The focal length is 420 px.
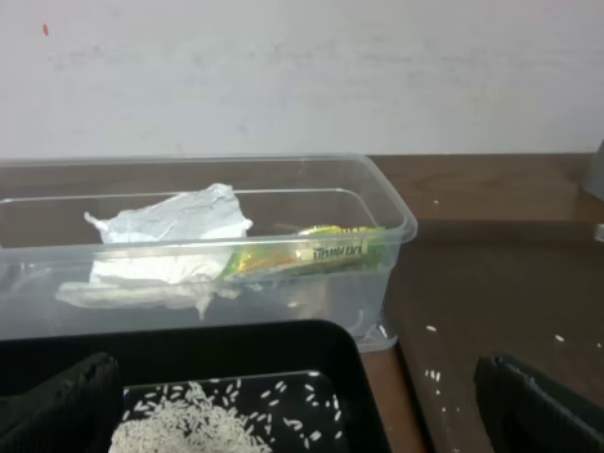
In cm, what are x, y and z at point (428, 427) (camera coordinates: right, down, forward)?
(7.8, 12.5, 25.8)

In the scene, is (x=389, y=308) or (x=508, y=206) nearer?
(x=389, y=308)

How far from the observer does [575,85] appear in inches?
24.62

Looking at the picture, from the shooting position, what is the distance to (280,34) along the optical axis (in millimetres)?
533

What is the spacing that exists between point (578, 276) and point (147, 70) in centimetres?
54.2

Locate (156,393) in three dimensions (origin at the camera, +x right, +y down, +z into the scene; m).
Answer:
(-0.095, 0.108, 0.269)

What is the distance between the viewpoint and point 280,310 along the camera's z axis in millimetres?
304

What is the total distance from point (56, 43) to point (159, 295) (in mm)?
404

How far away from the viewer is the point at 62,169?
14.05 inches

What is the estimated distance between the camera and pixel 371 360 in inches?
12.05

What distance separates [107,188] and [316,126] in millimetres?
322

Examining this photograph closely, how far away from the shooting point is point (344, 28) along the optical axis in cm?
54.0

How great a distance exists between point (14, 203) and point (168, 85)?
0.850 feet

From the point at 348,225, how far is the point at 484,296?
135 millimetres

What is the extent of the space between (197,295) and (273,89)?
0.367 metres

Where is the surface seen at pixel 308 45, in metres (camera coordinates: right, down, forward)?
(0.008, -0.236, 0.545)

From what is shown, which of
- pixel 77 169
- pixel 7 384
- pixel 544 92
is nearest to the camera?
pixel 7 384

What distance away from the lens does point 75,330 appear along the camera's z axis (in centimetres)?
29.0

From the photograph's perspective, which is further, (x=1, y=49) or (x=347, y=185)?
(x=1, y=49)

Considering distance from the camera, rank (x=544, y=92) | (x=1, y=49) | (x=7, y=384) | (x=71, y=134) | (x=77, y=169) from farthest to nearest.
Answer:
(x=544, y=92) > (x=71, y=134) > (x=1, y=49) > (x=77, y=169) > (x=7, y=384)

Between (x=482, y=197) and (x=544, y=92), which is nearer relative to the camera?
(x=482, y=197)

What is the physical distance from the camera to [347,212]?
387 millimetres

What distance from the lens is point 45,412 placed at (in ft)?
0.236
